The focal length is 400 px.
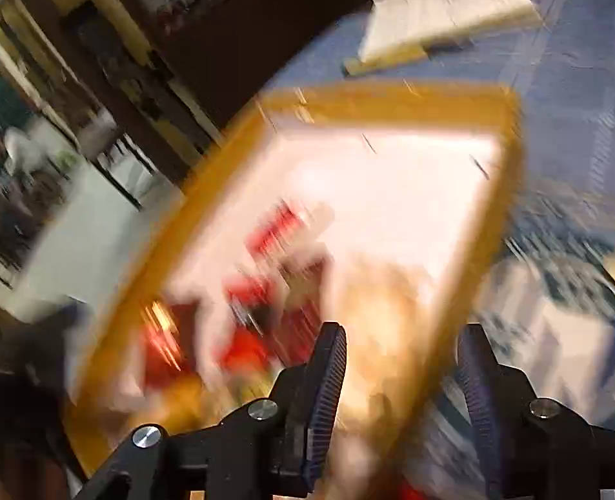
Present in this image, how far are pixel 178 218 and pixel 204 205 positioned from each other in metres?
0.026

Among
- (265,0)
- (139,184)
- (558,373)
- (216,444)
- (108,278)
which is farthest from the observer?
(139,184)

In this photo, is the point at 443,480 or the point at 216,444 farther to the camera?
the point at 443,480

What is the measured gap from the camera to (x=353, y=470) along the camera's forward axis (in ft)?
0.530

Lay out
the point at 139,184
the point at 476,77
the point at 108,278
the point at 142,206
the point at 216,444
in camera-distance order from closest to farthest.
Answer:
1. the point at 216,444
2. the point at 476,77
3. the point at 108,278
4. the point at 142,206
5. the point at 139,184

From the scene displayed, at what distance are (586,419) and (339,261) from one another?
0.539 ft

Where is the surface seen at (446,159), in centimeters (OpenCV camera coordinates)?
(8.9, -6.0, 24.3)

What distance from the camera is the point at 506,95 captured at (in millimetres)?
195

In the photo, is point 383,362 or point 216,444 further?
point 383,362

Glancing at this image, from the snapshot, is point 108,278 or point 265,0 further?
point 108,278

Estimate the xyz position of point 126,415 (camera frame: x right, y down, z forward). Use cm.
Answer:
(-14.3, 12.3, 26.2)

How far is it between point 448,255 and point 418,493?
0.406 ft

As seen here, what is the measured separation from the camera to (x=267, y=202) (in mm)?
316

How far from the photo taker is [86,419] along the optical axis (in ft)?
0.821

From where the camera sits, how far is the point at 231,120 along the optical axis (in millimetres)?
1304

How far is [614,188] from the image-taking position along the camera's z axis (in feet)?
0.559

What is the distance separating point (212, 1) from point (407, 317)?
121.8 centimetres

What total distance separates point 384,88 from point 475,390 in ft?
0.750

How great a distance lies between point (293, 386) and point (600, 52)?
1.095 feet

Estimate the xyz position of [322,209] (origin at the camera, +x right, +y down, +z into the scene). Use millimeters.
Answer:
(11, -28, 278)

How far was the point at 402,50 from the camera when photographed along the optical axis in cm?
34.6

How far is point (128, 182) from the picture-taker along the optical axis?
2.728 m

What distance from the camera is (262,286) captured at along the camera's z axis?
0.258m
